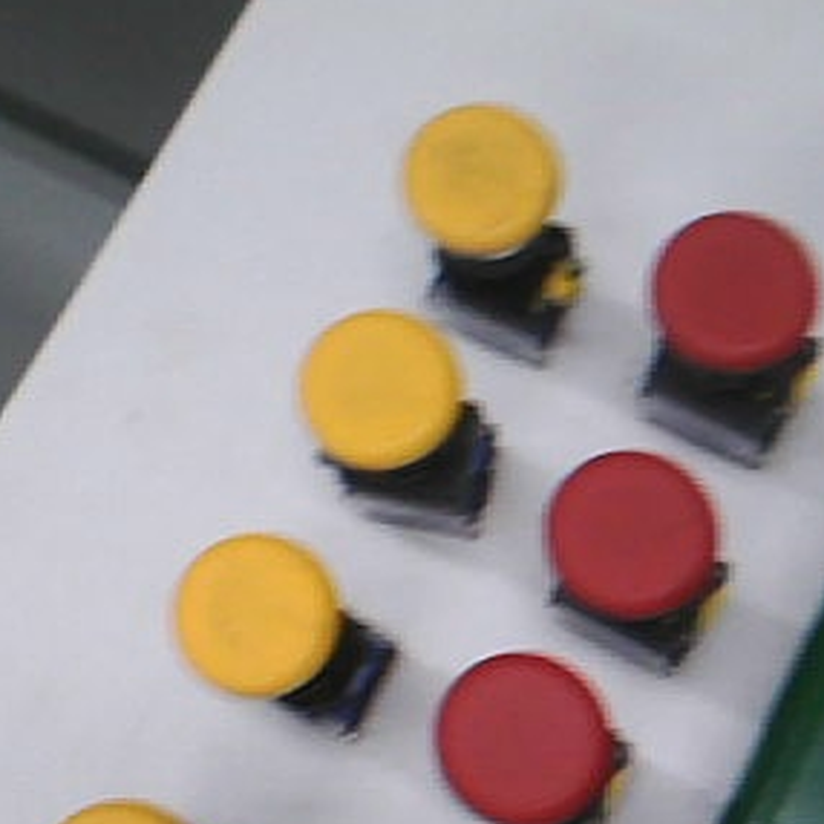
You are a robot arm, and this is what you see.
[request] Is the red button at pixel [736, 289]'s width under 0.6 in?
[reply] No.
